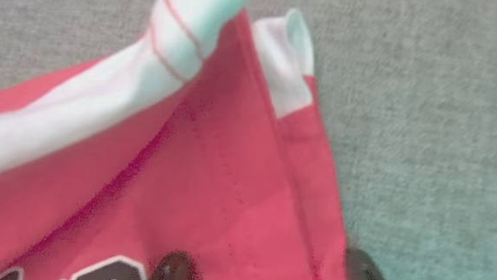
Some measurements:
| 3D distance between the spot at (331,11) and the spot at (29,43) | 0.08 meters |
| the spot at (79,56) z-depth | 0.12 meters |
| the spot at (101,14) depth from viewpoint | 0.12 meters |
| depth to the spot at (29,43) | 0.12 meters |
| the spot at (29,31) depth from viewpoint | 0.13 meters |
